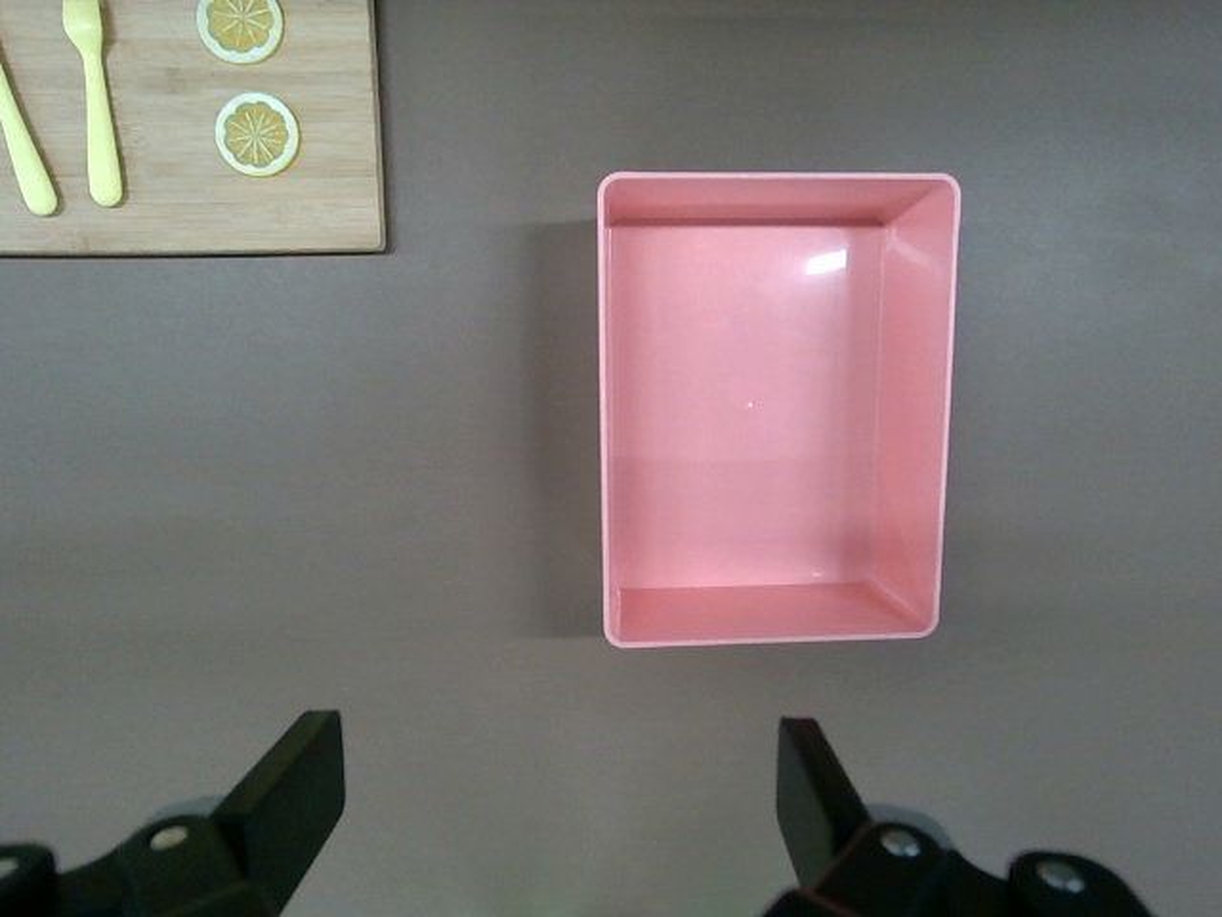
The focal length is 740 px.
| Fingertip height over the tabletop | 44.1 cm. |
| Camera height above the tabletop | 59.5 cm. |
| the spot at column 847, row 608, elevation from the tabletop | 5.1 cm. |
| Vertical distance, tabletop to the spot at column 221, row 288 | 0.0 cm. |
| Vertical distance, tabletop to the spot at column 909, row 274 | 3.8 cm. |
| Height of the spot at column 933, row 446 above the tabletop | 8.7 cm. |
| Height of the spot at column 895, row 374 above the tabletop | 2.5 cm. |
